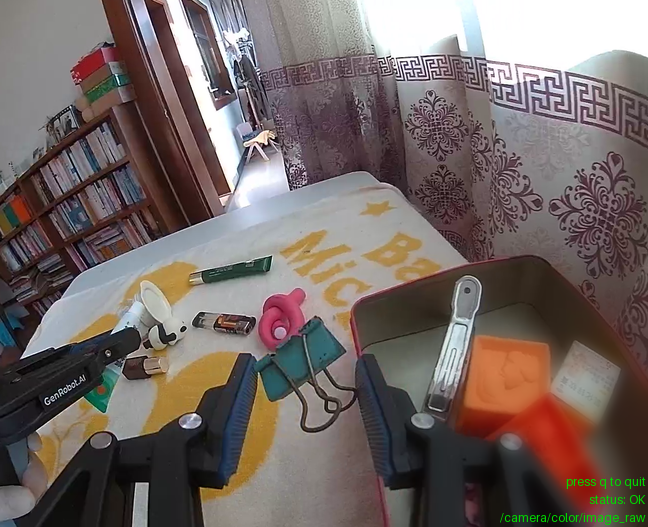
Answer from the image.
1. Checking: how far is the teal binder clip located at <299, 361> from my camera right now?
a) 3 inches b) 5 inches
b
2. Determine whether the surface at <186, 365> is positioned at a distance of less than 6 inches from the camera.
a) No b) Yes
a
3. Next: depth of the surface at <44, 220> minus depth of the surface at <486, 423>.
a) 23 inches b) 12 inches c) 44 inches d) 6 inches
c
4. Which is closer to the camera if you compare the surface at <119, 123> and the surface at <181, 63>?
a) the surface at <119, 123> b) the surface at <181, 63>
a
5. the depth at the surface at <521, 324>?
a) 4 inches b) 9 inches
b
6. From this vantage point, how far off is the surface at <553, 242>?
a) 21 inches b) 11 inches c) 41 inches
b
